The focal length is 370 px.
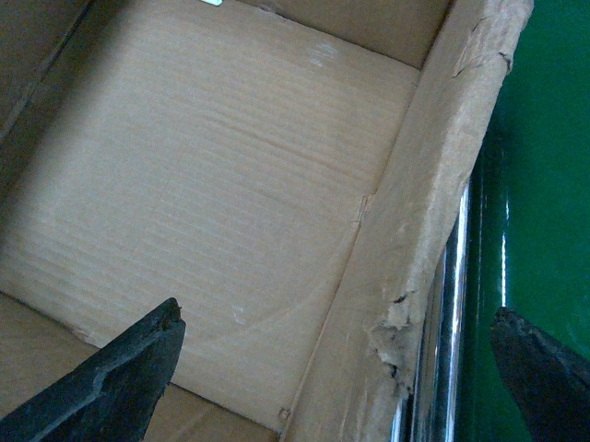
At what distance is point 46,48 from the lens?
30.2 centimetres

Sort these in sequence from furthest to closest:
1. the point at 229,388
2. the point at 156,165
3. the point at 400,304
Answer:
the point at 156,165 > the point at 229,388 > the point at 400,304

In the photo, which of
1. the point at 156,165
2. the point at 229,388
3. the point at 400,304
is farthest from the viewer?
the point at 156,165

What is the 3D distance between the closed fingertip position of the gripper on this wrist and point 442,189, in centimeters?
4.3

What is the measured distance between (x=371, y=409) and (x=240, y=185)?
0.23 m

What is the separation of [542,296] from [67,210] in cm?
36.4

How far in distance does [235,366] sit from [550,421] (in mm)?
204

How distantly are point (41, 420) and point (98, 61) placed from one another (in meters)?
0.33

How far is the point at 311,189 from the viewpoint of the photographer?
11.15 inches

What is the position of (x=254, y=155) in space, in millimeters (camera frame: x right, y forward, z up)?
(-37, 290, 58)

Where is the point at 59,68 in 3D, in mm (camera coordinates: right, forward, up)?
(-206, 310, 136)

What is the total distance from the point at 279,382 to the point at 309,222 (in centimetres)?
11.4

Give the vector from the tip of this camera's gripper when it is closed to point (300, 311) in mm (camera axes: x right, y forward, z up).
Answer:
(-10, 159, -36)

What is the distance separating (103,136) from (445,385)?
1.052 feet

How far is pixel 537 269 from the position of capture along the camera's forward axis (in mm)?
277

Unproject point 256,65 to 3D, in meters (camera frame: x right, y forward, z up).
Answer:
(-0.038, 0.309, 0.137)

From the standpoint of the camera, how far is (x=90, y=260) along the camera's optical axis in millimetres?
269

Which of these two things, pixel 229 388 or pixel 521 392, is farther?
pixel 229 388

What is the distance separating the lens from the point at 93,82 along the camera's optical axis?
30.7 cm

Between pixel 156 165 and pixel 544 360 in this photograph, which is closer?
pixel 544 360

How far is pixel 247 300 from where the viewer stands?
261 millimetres

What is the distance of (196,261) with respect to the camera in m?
0.27

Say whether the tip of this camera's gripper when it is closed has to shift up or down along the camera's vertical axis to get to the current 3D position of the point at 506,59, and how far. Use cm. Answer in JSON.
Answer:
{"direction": "up", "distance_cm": 6.7}

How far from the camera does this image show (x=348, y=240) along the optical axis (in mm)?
273

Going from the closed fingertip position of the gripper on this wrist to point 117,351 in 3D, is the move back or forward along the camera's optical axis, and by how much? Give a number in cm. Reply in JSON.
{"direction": "back", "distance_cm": 2.4}

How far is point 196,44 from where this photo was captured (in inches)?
12.38

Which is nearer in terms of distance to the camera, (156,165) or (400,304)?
(400,304)
